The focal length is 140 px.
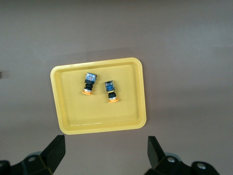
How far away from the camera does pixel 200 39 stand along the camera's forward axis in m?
0.503

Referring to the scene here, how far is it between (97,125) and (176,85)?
33.9cm

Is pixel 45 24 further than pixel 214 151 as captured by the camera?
No

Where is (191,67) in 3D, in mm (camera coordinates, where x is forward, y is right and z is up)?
(519, 274, 74)

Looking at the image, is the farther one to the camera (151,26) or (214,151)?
(214,151)

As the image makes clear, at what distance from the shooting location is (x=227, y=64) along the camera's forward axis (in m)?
0.513

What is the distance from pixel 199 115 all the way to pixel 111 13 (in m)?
0.506

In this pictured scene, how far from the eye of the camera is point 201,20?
0.493m

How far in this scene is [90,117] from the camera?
1.837ft

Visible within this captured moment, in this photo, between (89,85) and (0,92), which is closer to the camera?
(89,85)

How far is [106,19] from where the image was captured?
1.652 feet

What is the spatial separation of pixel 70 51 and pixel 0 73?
0.294m

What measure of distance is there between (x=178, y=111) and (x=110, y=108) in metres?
0.268

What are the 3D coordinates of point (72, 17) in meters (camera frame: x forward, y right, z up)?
(0.506, -0.163, 0.256)

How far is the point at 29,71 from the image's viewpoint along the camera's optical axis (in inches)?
21.28

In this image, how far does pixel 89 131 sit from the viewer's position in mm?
542

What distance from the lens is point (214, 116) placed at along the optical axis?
54.2cm
